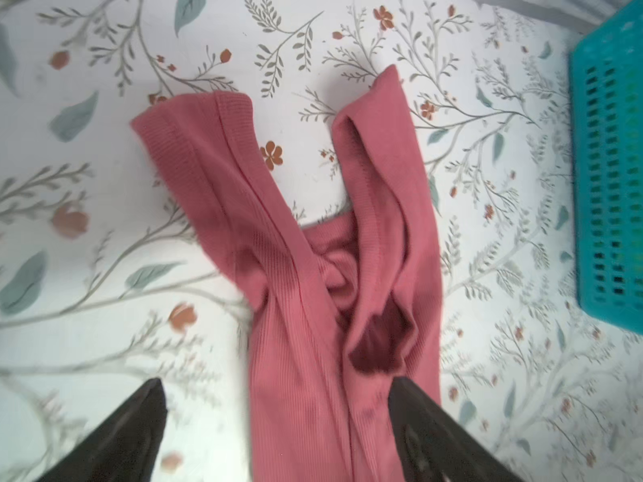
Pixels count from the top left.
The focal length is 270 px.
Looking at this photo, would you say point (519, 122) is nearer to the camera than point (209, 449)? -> no
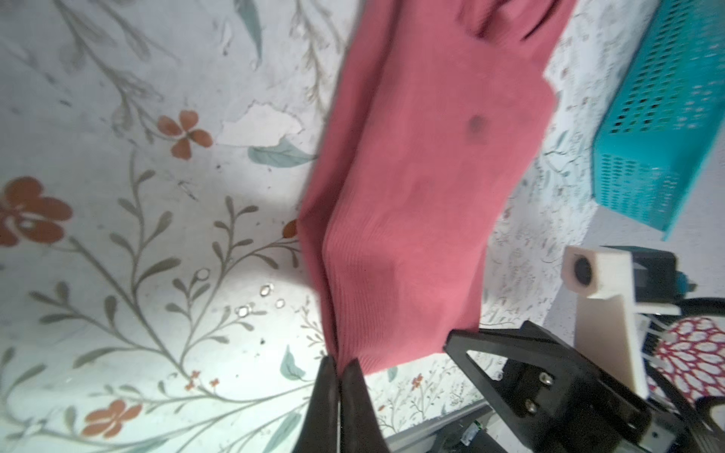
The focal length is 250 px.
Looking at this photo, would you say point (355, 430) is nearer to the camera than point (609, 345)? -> yes
